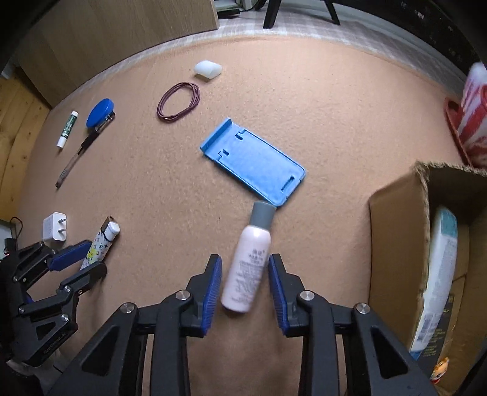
Compute the depth of the cardboard box at (396, 244) in camera coordinates. I need it in centimetres.
Depth: 8.1 cm.
Which is the closer of the two, the white case at (208, 69) or the blue phone stand at (253, 163)?
The blue phone stand, I think.
How far does the grey cap at (263, 216) lie from the point of view of this shot, in centimetres?
11.6 cm from the camera.
Determine the physical width of the grey cap at (263, 216). I need it in centimetres.
1.4 cm wide.
